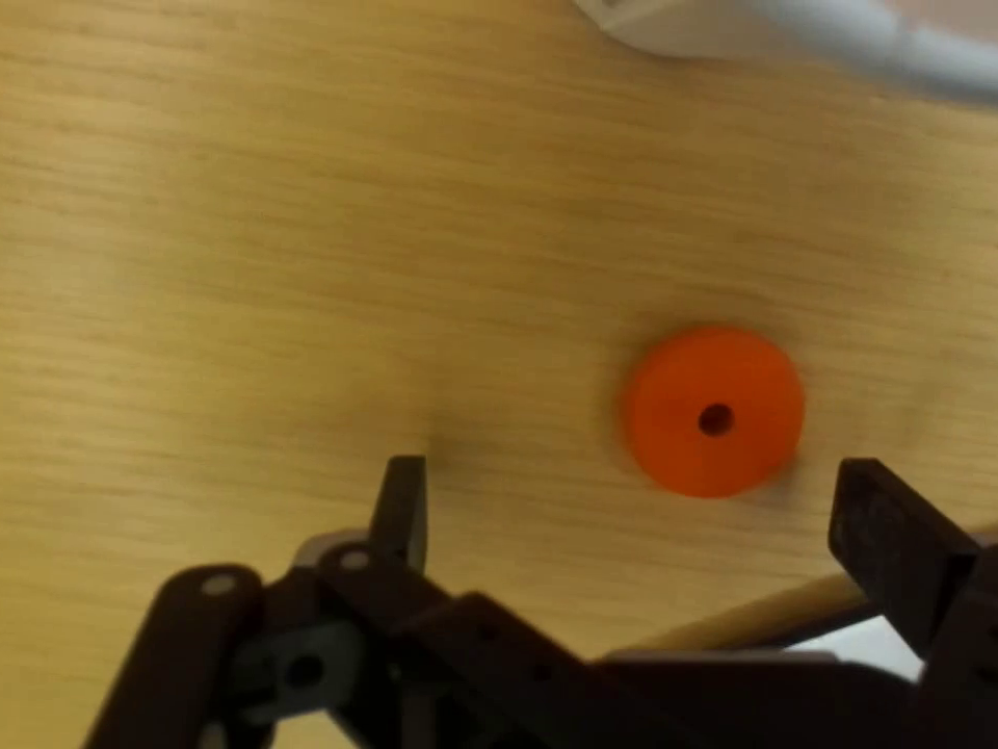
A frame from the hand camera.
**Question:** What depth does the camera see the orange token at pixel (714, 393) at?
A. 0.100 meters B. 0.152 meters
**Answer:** B

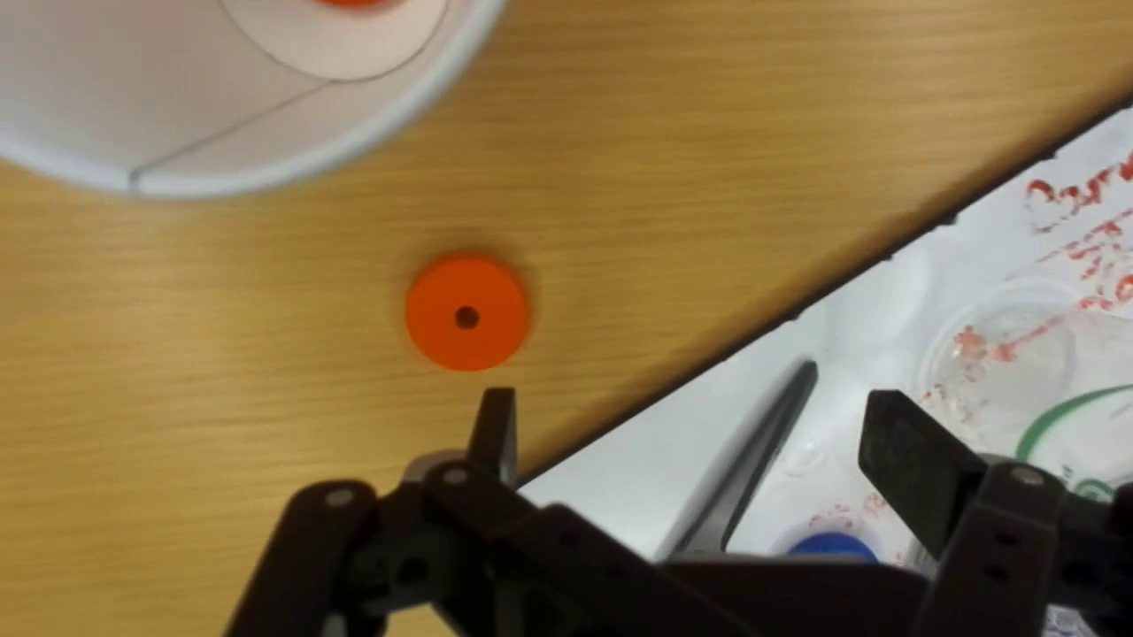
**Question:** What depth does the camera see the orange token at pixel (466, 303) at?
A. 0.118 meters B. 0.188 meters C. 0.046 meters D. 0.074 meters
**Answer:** B

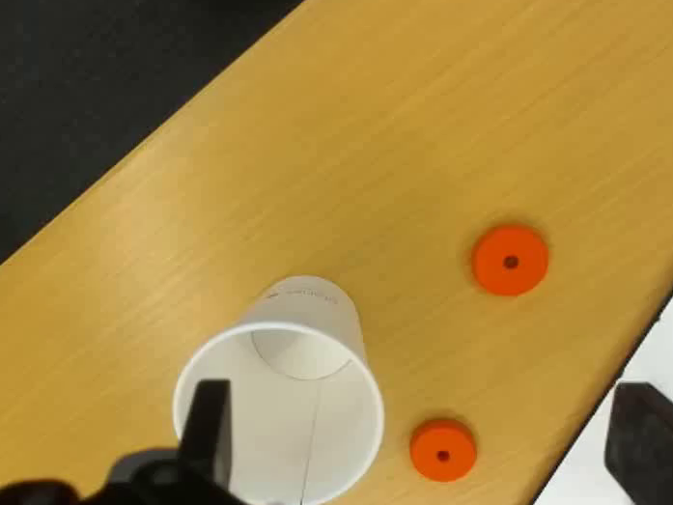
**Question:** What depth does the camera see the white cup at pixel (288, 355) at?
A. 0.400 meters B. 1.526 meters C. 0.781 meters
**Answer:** A

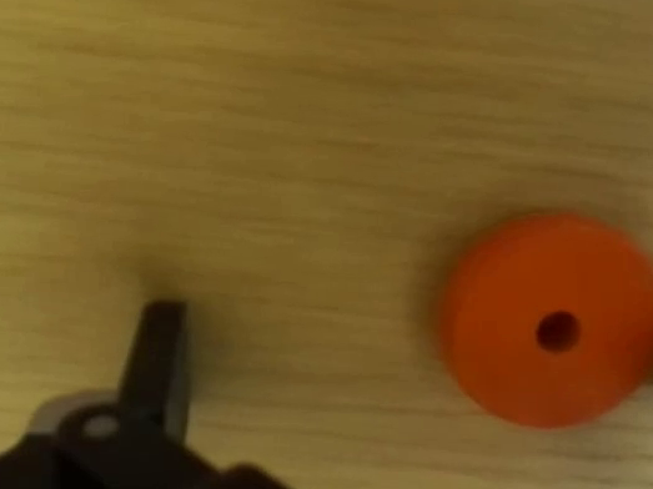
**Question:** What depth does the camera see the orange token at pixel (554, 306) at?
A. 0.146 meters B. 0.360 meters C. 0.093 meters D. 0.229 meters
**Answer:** A

